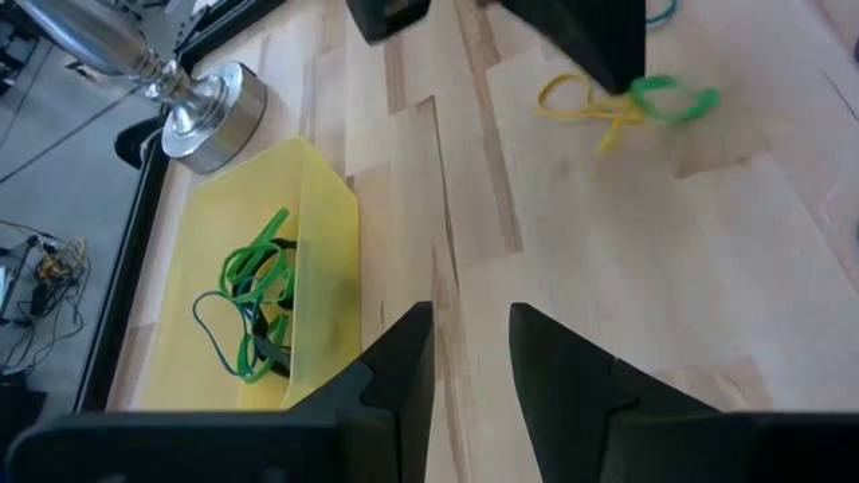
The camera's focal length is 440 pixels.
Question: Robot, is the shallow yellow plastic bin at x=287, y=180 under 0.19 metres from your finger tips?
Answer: no

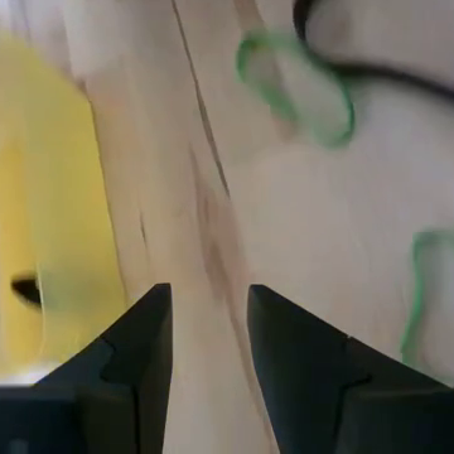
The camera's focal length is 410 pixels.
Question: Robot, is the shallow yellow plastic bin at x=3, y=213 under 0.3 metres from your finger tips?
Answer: yes

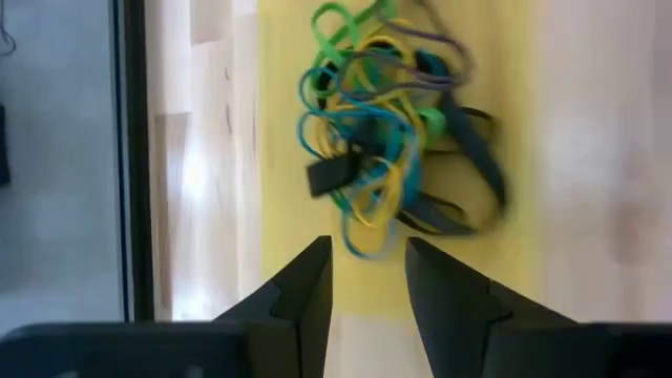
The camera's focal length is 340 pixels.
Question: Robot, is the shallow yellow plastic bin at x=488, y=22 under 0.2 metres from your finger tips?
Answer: yes

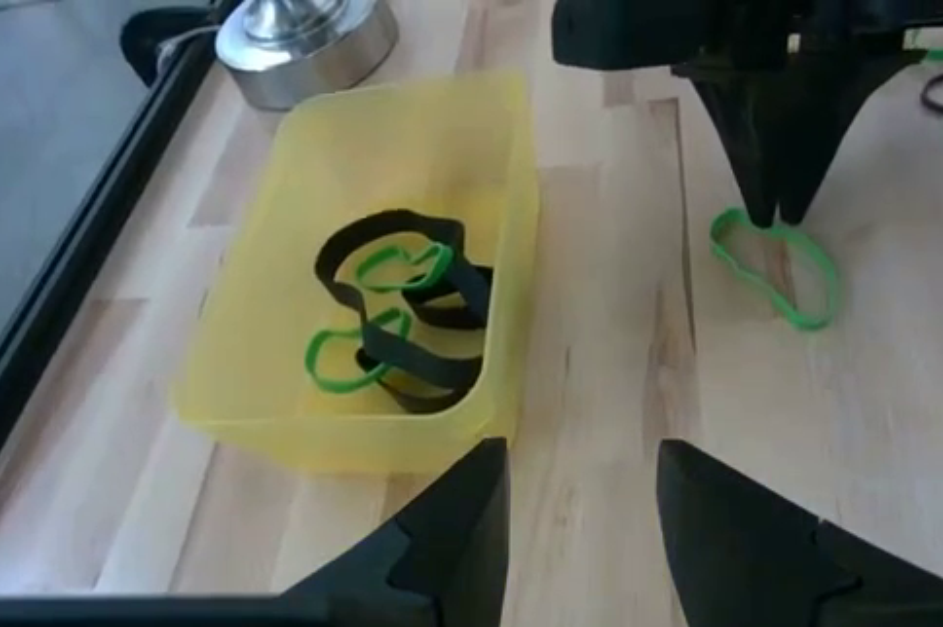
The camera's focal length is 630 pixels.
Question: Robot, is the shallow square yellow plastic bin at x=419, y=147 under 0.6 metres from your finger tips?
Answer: yes

